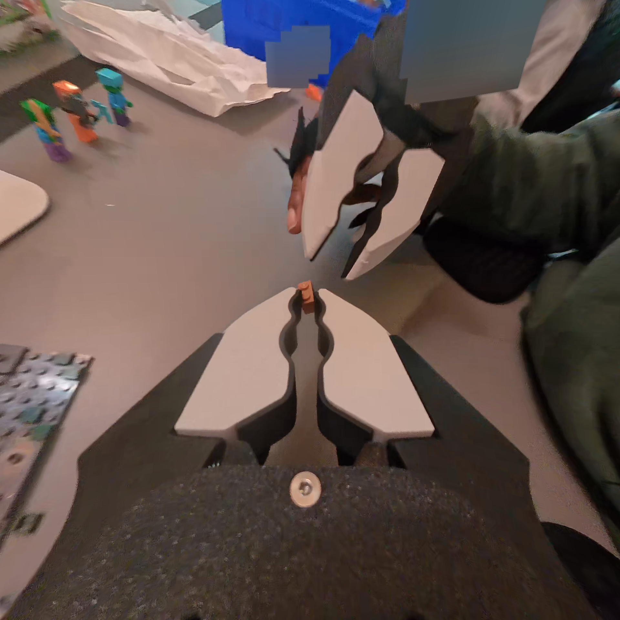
From the camera, how far is pixel (310, 241)?
That's 5.6 in.
Looking at this photo, what's the depth of pixel (1, 458)?
About 5.0 in.
Which is nearer to us in this shot, pixel (411, 412) or pixel (490, 229)?
Pixel (411, 412) is nearer the lens.
which is deeper pixel (283, 368) or pixel (136, 139)
Pixel (136, 139) is the farther one.
please estimate depth for pixel (346, 254)
The camera is 10.7 in from pixel (346, 254).
